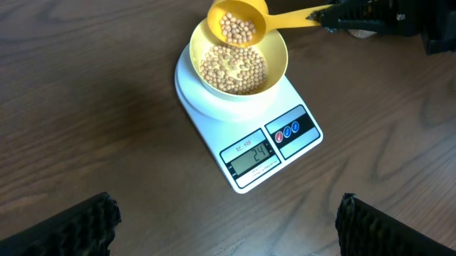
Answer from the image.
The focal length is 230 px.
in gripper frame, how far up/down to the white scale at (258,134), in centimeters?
7.3 centimeters down.
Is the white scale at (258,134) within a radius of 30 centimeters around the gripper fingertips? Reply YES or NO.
YES.
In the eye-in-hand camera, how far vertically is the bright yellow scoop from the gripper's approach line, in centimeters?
6.7 centimeters up.
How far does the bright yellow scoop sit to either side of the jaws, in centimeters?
3.8 centimeters right.
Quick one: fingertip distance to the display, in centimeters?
About 21.8 centimeters.
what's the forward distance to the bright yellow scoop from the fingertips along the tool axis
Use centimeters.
About 18.3 centimeters.
